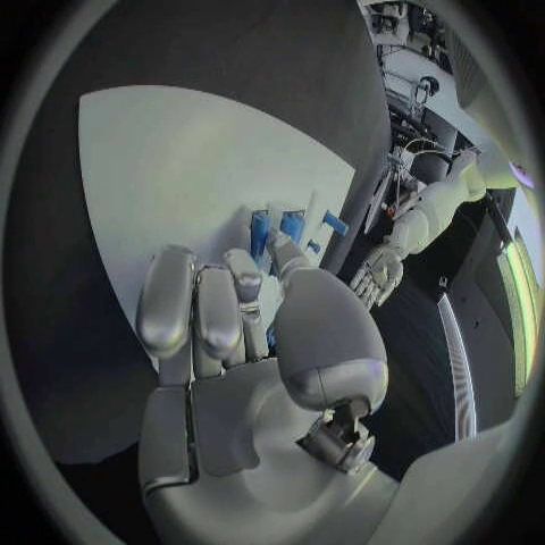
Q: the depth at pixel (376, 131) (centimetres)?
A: 26.7
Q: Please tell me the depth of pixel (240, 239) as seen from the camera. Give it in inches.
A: 5.7
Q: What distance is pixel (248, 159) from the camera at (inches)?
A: 4.3
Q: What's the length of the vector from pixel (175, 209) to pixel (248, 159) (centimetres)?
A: 6.4
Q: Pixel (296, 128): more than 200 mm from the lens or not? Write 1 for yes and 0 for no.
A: 0
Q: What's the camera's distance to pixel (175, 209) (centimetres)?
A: 8.9
